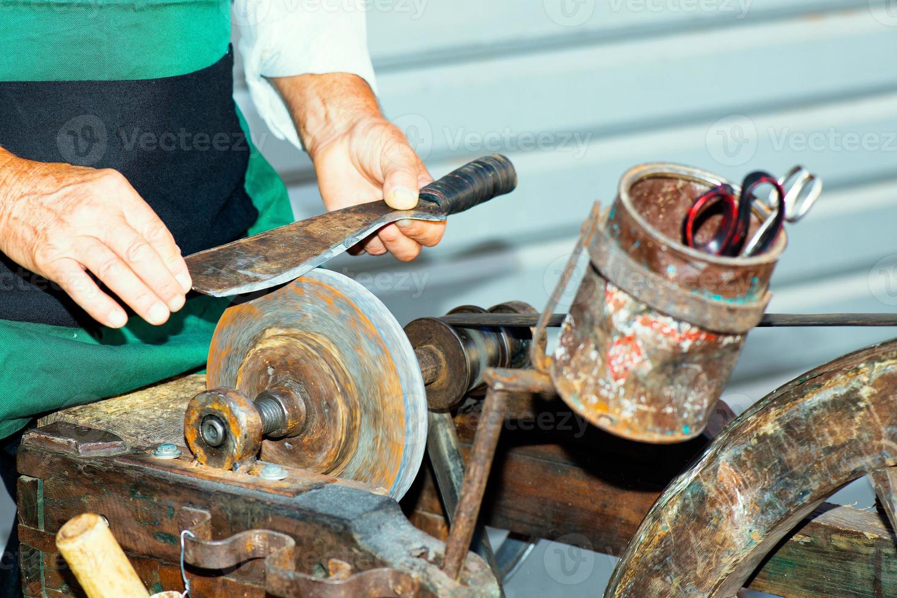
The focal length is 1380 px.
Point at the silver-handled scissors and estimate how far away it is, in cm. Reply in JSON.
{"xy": [793, 202], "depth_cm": 85.9}
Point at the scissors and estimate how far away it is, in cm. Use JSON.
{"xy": [734, 217], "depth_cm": 85.3}
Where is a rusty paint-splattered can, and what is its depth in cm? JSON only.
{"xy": [658, 311], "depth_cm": 85.1}
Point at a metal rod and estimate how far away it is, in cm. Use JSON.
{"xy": [474, 481], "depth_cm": 92.5}
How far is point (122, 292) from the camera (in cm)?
104.9
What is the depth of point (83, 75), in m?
1.217
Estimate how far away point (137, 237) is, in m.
1.057
